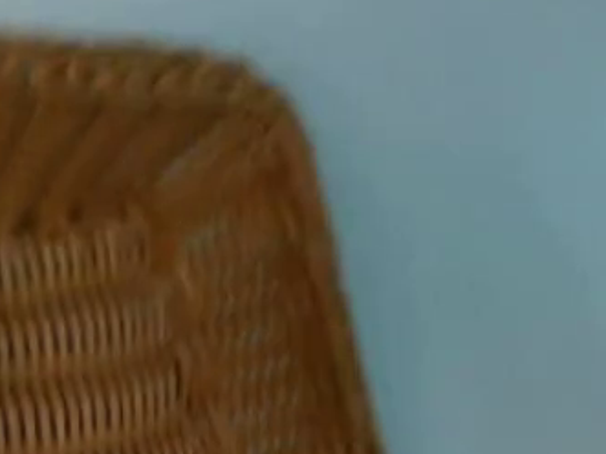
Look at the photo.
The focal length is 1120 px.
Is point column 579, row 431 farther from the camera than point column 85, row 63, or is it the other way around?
Point column 579, row 431.
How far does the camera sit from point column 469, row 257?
Around 22.5 in.
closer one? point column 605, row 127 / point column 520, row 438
Point column 520, row 438.
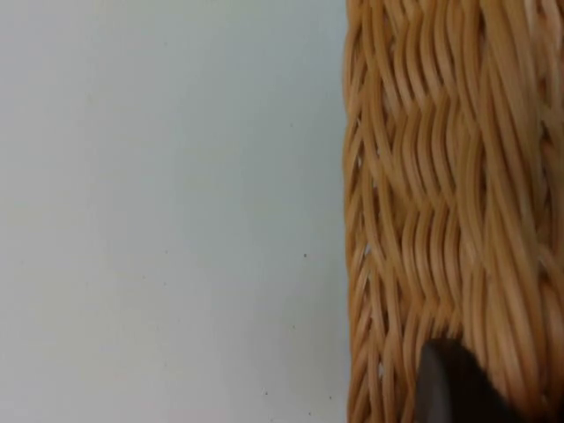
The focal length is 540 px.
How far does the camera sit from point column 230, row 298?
Around 8.9 in.
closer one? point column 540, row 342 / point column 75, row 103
Point column 540, row 342.
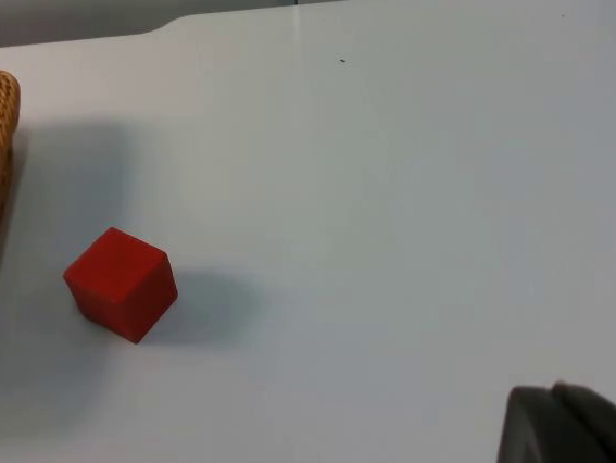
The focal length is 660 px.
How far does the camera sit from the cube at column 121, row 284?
Around 16.9 in.
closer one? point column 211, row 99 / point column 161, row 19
Point column 211, row 99.
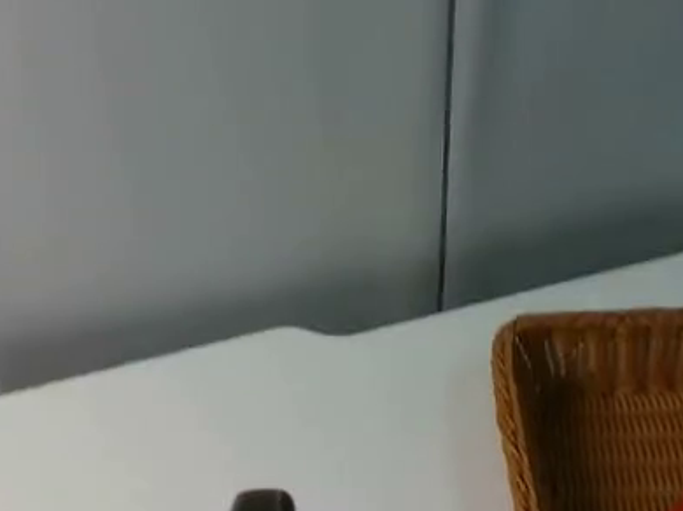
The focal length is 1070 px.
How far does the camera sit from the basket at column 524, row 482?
Around 27.0 in.
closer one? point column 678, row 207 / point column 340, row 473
Point column 340, row 473.
